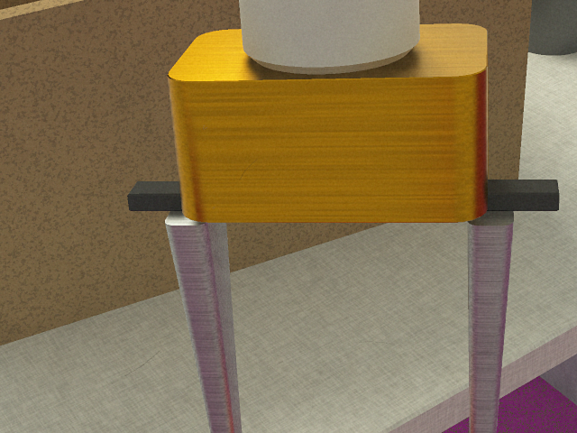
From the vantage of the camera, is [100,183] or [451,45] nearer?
[451,45]

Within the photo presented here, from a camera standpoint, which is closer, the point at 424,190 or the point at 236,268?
the point at 424,190

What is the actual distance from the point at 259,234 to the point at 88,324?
0.127 metres

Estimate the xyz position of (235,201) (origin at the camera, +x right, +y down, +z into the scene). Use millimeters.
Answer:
(-15, -4, 356)

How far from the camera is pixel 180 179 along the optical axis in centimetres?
36.0

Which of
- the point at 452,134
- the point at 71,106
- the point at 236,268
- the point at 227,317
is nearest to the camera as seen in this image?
the point at 452,134

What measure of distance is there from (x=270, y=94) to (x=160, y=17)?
37.4 centimetres

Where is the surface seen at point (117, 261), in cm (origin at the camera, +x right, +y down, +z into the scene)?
(-10.9, 2.9, 78.0)

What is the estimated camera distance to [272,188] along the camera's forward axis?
0.352 meters

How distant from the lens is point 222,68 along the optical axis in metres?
0.353

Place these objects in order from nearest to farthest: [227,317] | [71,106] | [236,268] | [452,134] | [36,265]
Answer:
1. [452,134]
2. [227,317]
3. [71,106]
4. [36,265]
5. [236,268]

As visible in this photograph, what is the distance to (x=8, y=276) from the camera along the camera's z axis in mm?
751

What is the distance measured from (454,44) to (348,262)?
476mm

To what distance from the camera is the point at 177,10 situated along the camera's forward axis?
70.1 centimetres

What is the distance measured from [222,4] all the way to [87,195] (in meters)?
0.142

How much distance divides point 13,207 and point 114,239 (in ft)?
0.236

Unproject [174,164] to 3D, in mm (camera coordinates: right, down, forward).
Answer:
(-71, -32, 758)

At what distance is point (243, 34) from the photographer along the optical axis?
13.89 inches

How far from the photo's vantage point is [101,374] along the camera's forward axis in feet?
2.463

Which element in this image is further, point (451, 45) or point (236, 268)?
point (236, 268)

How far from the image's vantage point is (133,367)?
75.5 cm

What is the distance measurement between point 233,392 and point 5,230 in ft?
1.171

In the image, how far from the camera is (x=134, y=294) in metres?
0.800
